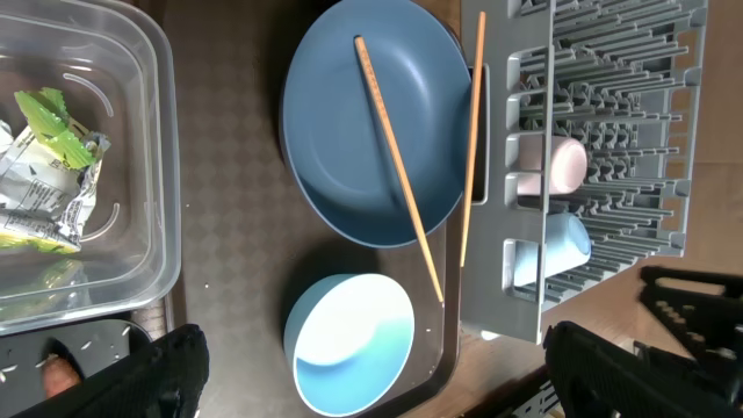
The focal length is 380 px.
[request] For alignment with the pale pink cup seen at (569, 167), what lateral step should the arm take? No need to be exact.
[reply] right: 20 cm
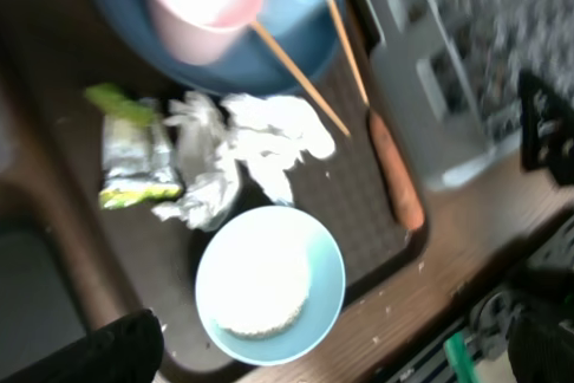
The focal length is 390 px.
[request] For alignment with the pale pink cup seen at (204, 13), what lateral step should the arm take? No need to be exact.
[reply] left: 9 cm
